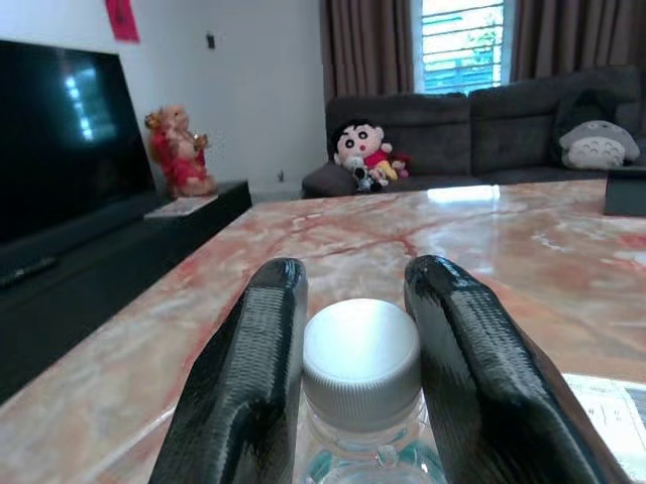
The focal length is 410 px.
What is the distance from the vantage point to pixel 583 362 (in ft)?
1.004

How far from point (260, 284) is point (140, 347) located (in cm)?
39.3

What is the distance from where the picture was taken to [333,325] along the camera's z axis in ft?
0.309

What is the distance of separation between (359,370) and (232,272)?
0.506 metres

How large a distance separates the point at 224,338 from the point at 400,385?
37mm

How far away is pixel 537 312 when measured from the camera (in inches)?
15.13

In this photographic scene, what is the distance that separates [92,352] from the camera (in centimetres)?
41.9

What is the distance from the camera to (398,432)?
0.087 meters

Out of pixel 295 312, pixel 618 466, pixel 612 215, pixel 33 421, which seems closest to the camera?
pixel 618 466

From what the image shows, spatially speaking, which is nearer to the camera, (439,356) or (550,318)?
(439,356)

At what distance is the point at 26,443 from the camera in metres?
0.306

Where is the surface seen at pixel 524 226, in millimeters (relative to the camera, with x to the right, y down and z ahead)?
(289, -18, 596)

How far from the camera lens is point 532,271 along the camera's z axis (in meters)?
0.462

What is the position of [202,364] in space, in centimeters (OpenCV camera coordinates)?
(-1.9, 2.0, 6.3)

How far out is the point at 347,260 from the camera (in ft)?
1.825

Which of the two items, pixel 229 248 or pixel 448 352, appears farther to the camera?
pixel 229 248

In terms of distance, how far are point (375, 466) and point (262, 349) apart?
4.6cm

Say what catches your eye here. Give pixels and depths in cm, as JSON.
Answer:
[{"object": "bottle", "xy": [360, 393], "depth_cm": 7.9}]
